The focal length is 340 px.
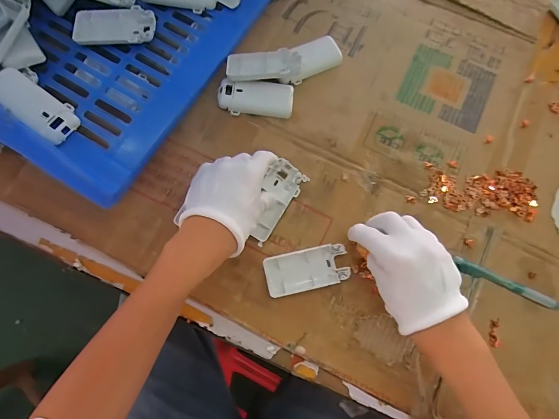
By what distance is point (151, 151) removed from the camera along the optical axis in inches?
15.52

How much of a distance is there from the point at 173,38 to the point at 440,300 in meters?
0.426

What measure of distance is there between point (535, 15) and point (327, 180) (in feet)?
1.330

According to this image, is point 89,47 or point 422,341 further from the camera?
point 89,47

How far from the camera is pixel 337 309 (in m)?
0.387

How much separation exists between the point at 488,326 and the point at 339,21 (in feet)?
1.445

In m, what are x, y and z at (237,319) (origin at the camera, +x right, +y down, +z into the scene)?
(-0.048, 0.125, 0.382)

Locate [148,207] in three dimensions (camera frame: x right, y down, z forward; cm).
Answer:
(-15.7, -0.2, 40.2)

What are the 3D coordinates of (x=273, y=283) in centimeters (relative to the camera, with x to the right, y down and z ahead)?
(-0.7, 8.4, 38.1)

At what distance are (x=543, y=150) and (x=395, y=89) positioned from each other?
0.206 meters

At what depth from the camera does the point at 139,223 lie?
39.5cm

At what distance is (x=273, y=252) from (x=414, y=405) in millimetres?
227

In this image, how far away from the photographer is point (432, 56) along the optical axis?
0.464m

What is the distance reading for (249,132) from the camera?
429 millimetres

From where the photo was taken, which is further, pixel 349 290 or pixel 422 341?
pixel 349 290

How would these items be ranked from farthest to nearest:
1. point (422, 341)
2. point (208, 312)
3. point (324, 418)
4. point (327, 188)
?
point (324, 418) → point (327, 188) → point (208, 312) → point (422, 341)

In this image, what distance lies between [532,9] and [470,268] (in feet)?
1.328

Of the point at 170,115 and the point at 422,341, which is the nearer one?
the point at 422,341

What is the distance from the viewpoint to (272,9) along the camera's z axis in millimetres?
469

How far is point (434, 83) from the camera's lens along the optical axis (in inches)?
17.80

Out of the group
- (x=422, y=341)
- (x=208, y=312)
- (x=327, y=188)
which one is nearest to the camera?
(x=422, y=341)

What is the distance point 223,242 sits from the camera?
30.5 centimetres

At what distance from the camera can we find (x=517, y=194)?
1.363 ft
